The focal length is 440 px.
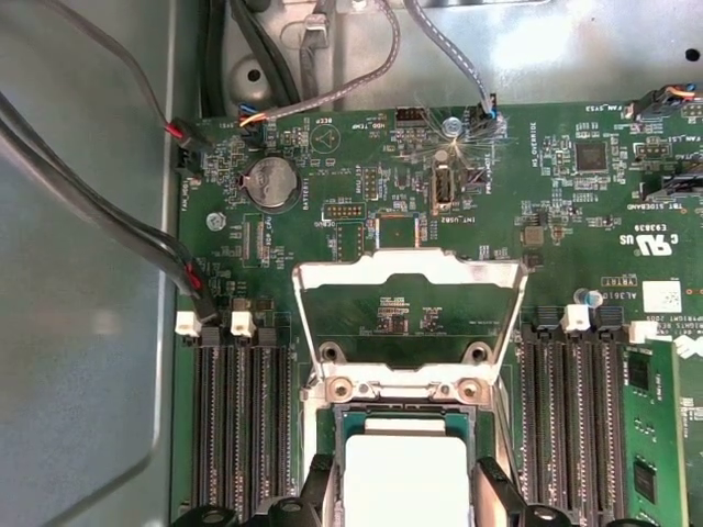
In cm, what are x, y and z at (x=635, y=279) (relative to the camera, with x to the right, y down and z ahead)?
(10.5, 0.4, 16.0)

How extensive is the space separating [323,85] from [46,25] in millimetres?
107

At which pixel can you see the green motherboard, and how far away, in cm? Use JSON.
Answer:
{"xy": [549, 187], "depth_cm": 16.6}

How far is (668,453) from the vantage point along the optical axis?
129 mm

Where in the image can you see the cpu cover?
(406, 269)

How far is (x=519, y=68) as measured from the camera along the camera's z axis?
18.5 centimetres

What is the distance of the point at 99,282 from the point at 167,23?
11.2cm

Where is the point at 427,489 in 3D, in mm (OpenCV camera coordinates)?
(27, 77, 152)

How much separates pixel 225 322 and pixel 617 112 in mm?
168

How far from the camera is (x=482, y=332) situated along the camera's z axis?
6.43 inches

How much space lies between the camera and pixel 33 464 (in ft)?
0.356

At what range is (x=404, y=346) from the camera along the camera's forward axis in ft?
0.543

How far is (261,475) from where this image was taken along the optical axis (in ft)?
0.538

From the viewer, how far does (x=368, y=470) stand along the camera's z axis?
154 mm

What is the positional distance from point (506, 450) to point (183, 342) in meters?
0.124

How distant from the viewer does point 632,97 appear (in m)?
0.179

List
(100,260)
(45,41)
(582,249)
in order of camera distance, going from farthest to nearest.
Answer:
1. (582,249)
2. (100,260)
3. (45,41)

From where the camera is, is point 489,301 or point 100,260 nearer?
point 100,260

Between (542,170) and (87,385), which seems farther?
(542,170)
